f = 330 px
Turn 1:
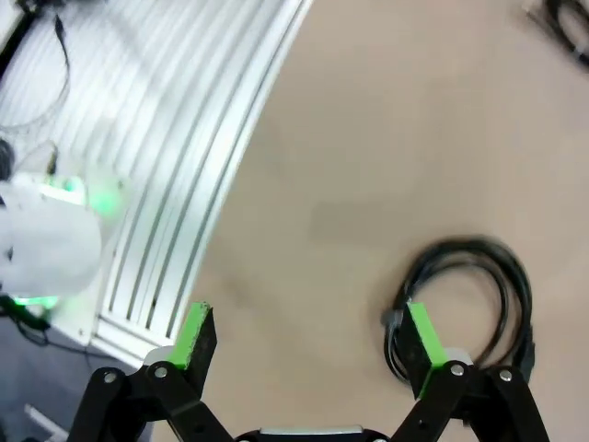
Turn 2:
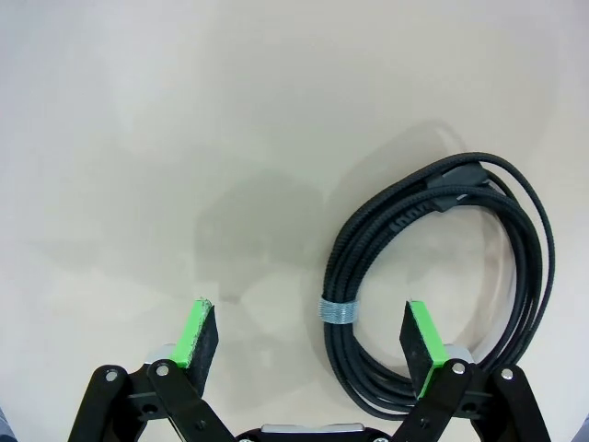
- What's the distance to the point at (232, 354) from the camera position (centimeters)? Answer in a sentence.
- From the viewpoint of this photo, the point at (232, 354) is 16.3 cm away.
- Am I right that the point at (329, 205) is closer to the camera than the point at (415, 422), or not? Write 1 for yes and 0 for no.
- 0
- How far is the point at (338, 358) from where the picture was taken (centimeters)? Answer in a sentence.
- The point at (338, 358) appears at a camera distance of 15.9 cm.
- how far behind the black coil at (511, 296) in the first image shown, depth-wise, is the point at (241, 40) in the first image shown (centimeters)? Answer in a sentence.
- Compared with the black coil at (511, 296) in the first image shown, the point at (241, 40) in the first image shown is farther from the lens by 16.6 cm.
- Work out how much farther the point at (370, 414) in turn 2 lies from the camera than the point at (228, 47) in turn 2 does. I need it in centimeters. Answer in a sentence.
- Relative to the camera, the point at (370, 414) in turn 2 is deeper than the point at (228, 47) in turn 2 by 3.2 cm.
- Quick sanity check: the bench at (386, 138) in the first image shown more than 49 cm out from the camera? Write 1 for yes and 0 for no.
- 0
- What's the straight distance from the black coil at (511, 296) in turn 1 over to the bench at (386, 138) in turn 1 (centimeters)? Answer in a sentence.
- Measured point to point, the black coil at (511, 296) in turn 1 and the bench at (386, 138) in turn 1 are 17.4 cm apart.
